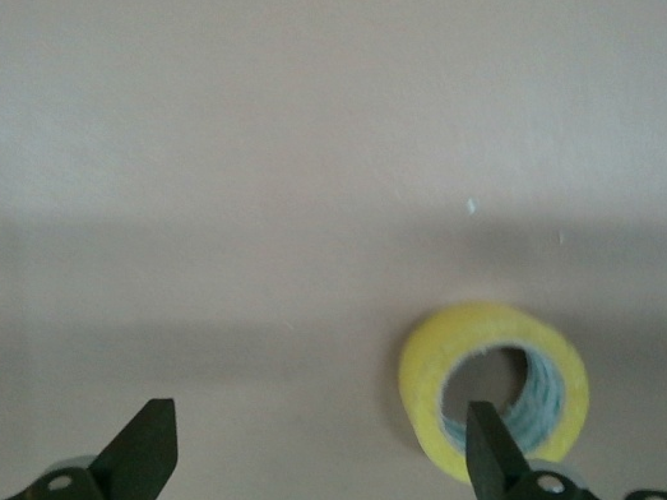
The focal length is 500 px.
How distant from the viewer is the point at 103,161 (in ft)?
1.03

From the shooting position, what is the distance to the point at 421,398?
0.29 m

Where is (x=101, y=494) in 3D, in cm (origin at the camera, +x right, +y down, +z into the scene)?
(-4.9, 5.2, 10.6)

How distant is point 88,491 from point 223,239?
0.23 meters

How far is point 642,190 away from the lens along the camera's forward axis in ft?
1.10

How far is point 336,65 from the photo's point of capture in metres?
0.32

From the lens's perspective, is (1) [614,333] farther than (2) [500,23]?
Yes

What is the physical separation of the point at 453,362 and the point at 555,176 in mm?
149

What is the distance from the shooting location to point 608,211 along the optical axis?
1.104 ft

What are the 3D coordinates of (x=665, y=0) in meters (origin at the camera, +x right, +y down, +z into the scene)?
(0.225, -0.169, 0.322)

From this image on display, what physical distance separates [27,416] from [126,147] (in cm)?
18.9

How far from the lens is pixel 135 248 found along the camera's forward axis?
32.3 centimetres

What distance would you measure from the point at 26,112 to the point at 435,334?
29.0 centimetres

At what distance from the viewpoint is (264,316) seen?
332 mm

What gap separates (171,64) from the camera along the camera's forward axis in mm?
311

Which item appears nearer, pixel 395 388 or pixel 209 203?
pixel 209 203

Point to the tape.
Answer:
(450,371)

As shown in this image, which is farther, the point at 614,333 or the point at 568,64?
the point at 614,333
